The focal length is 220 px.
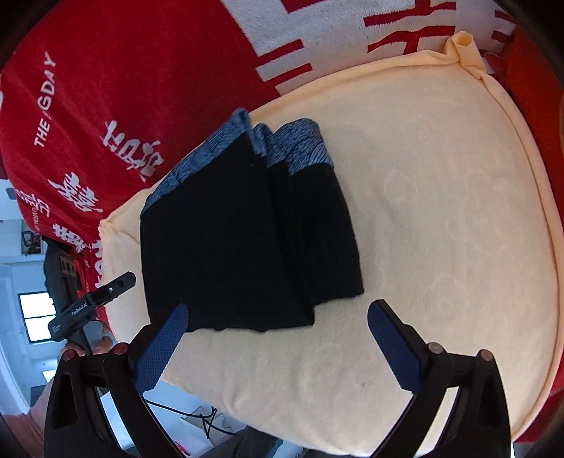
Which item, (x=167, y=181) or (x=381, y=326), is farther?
(x=167, y=181)

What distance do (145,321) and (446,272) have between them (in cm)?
57.3

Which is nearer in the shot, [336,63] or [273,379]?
[336,63]

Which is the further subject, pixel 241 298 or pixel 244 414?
pixel 244 414

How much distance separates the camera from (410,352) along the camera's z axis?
0.209 ft

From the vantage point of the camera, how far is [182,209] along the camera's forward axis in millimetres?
225

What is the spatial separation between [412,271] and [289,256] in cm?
10.6

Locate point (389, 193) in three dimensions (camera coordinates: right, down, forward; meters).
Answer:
(0.098, -0.041, 0.171)

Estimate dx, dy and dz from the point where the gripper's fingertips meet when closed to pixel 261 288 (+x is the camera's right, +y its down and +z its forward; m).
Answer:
(-0.016, 0.004, 0.050)

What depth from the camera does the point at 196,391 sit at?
33.3 cm

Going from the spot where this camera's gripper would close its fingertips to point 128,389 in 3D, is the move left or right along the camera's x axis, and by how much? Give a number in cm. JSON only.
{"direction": "left", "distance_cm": 5.0}

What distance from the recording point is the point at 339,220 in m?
0.162

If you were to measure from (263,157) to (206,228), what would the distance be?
0.285 feet

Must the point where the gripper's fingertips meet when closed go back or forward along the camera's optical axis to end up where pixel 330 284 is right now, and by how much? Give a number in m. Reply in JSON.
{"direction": "forward", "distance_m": 0.032}

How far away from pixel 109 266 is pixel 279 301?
717mm

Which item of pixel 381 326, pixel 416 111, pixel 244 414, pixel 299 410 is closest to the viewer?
pixel 381 326

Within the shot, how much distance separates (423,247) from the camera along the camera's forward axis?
6.01 inches

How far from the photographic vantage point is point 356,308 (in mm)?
179

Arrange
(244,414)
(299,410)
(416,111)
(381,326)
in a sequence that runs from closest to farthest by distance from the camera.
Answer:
(381,326)
(416,111)
(299,410)
(244,414)

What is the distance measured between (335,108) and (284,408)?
362 mm

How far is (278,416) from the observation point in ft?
0.730

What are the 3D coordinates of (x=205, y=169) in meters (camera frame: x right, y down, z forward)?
(-0.073, -0.071, 0.201)

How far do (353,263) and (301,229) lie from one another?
0.159 ft

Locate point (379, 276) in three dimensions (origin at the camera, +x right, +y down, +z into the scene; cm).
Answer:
(8.7, 3.1, 17.1)

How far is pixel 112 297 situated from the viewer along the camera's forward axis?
21.2 centimetres

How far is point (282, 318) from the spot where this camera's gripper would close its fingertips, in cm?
4.9

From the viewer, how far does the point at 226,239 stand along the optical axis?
0.192 metres
